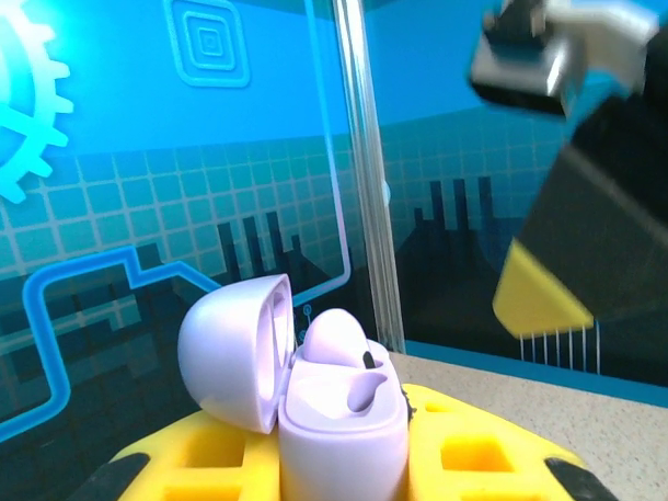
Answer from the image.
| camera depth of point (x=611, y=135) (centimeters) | 13.1 |
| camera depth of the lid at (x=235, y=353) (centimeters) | 5.9 |
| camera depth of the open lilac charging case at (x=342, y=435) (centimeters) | 5.6 |
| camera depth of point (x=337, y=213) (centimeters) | 75.3 |
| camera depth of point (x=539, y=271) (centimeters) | 13.8 |
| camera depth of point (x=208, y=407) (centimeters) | 6.1 |
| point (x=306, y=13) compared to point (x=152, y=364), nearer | point (x=152, y=364) |
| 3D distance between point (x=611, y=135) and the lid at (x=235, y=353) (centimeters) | 13.3 |
